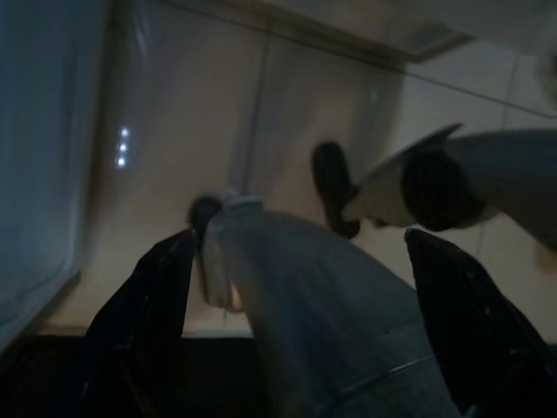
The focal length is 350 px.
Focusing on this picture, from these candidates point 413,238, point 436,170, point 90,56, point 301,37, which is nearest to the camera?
point 413,238

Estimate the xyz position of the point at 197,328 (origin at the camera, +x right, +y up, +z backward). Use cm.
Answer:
(-14.3, -20.7, -60.6)

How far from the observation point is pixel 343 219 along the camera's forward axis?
2.175ft

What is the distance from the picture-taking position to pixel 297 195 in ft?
2.164

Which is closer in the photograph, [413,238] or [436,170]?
[413,238]

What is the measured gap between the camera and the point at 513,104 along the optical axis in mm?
787

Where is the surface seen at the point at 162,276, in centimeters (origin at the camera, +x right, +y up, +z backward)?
(-2.8, -1.6, -8.4)

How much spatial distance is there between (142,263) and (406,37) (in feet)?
2.043

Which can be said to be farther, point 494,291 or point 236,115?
point 236,115

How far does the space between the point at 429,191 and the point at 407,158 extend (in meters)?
0.050

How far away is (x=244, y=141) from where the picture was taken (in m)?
0.619

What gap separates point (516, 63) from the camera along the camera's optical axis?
77.7cm

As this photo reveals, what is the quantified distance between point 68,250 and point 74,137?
0.165 meters

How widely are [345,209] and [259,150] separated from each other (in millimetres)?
188

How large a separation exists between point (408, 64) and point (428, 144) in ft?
1.384

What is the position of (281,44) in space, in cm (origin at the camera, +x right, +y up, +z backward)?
(0.3, 29.3, -61.6)

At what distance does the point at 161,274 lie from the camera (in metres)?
0.084

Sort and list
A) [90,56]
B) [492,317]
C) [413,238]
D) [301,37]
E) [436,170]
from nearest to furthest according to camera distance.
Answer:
[492,317], [413,238], [436,170], [90,56], [301,37]

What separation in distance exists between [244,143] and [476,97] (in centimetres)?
52.3

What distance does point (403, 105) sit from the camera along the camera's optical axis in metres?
0.703

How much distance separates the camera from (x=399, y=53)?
643mm

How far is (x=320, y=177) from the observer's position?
26.18 inches

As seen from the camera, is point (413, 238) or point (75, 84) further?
point (75, 84)
